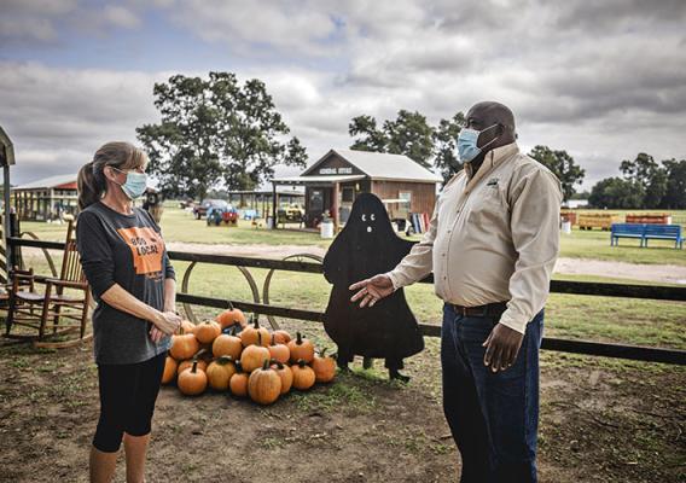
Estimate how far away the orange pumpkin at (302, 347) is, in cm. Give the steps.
Opposite edges: (298, 332), (298, 362)
Actual span ≈ 27.9 cm
Apparent span = 362 − 332 = 30 px
Focal length ≈ 490 px
Depth = focal length × actual span ÷ apparent span = 490 × 27.9 ÷ 30 = 455.7 cm
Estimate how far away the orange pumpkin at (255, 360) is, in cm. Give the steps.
Opposite edges: (240, 358), (270, 358)
Actual span ≈ 26.7 cm
Apparent span = 270 − 240 = 30 px
Depth = focal length × actual span ÷ apparent span = 490 × 26.7 ÷ 30 = 436.1 cm
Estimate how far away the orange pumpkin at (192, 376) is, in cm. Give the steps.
Opposite edges: (192, 362), (192, 396)
Actual span ≈ 29.1 cm
Apparent span = 396 − 362 = 34 px
Depth = focal length × actual span ÷ apparent span = 490 × 29.1 ÷ 34 = 419.4 cm
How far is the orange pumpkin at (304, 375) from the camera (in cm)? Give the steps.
Opposite edges: (303, 360), (303, 390)
Actual span ≈ 26.7 cm
Apparent span = 390 − 360 = 30 px
Depth = focal length × actual span ÷ apparent span = 490 × 26.7 ÷ 30 = 436.1 cm
